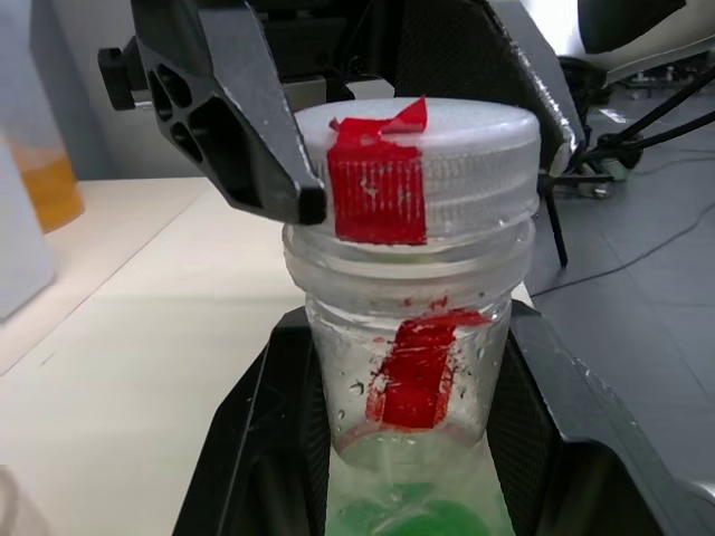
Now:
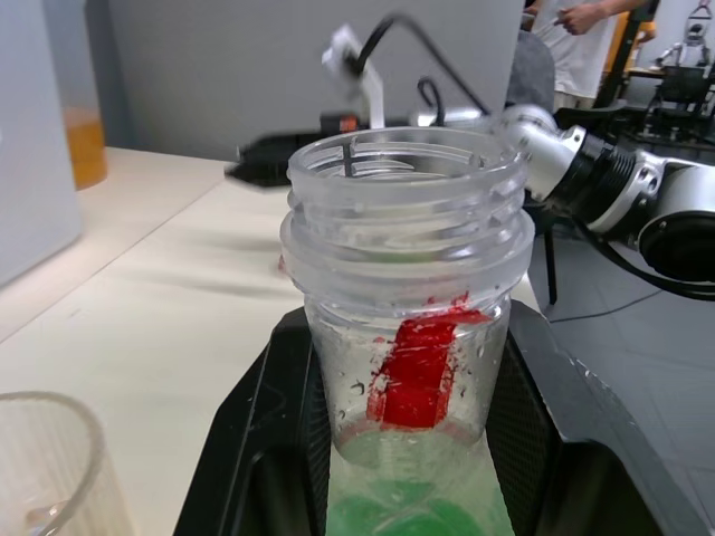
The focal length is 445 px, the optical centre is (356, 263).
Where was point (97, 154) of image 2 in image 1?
[69, 191]
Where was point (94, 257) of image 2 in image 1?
[74, 293]
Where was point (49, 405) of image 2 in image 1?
out of view
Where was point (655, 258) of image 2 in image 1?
moved
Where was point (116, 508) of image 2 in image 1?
out of view
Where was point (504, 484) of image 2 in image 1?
on the gripper
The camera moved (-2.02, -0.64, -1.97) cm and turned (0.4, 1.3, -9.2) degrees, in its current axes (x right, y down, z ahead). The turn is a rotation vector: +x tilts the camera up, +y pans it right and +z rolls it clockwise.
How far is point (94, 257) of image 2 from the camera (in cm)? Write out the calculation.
Same point in image 1: (74, 293)
Lens distortion: small
Corrected for the turn = (74, 293) rotated by (-0.4, -1.3, 9.2) degrees = (58, 250)
Shift in x = 58 - 94 = -36 px
Pixels from centre = 58 - 356 = -298 px
Depth = (focal length * move right - pixels from centre * move ahead) / shift = (445 * (-2.02) - (-298) * (-1.97)) / (-36) = (-898.9 - 587.06) / (-36) = -1485.96 / (-36) = 41.3 cm
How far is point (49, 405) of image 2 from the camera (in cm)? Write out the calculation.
Same point in image 1: out of view, so can't triangulate
Depth ≈ 15.0 cm
